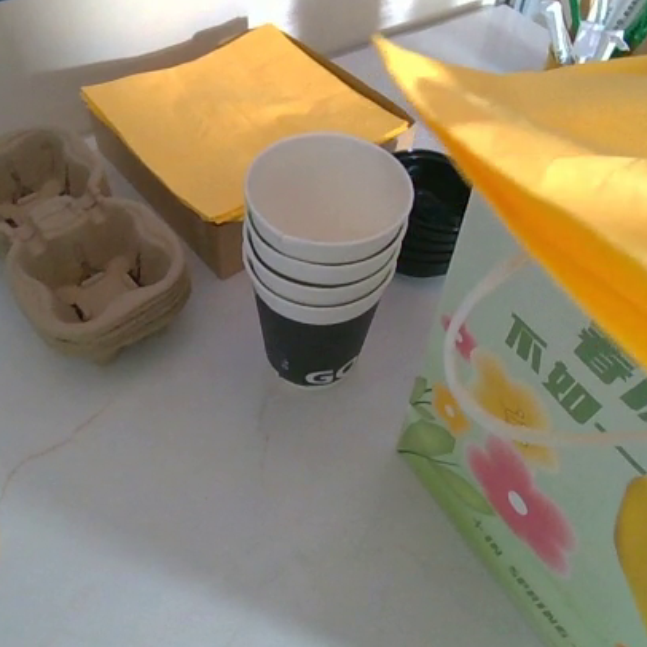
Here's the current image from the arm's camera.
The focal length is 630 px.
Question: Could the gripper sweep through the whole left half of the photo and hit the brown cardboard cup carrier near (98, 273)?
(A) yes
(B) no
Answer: (A)

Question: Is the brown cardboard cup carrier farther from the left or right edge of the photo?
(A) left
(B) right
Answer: (B)

